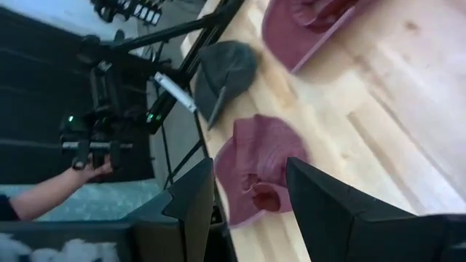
**Question:** Estimate the left/right move needed to align the gripper with the carried hat seen at (x=301, y=22). Report lengths in mm.
**Answer:** right by 109

**Question:** In the wrist image, what vertical offset does the carried hat seen at (x=301, y=22) have from the end effector's pointing axis (mm)?
**Answer:** up by 87

**Question:** Ignoring left-right and up-down, how far ahead of the fingers along the gripper's pointing direction is the carried hat seen at (x=301, y=22) (mm)?
**Answer:** 349

